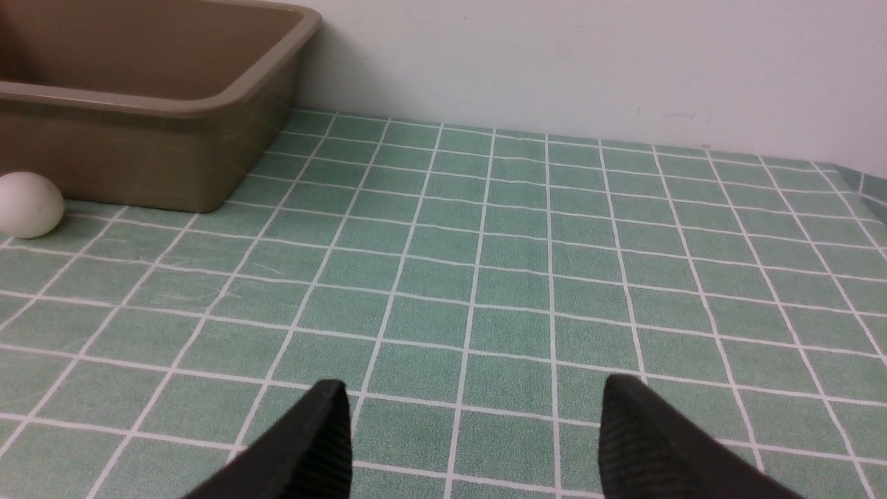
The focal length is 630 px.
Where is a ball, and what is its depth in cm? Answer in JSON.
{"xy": [32, 203], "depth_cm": 37.4}
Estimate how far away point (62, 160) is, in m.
0.398
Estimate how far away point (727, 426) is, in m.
0.310
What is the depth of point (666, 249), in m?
0.436
